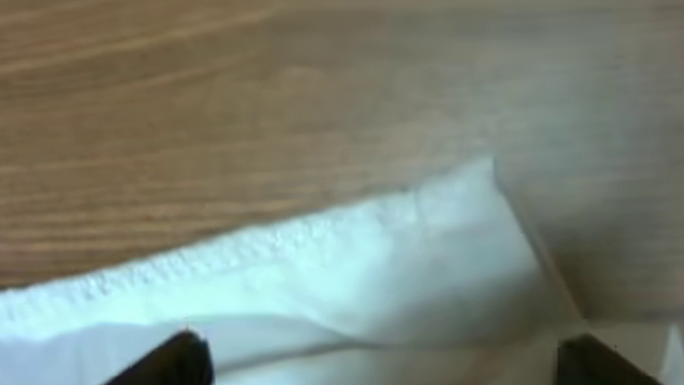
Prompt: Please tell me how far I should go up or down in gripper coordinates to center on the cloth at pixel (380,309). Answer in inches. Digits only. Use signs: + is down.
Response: 1.9

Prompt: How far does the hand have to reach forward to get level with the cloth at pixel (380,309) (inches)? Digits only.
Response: 2.9

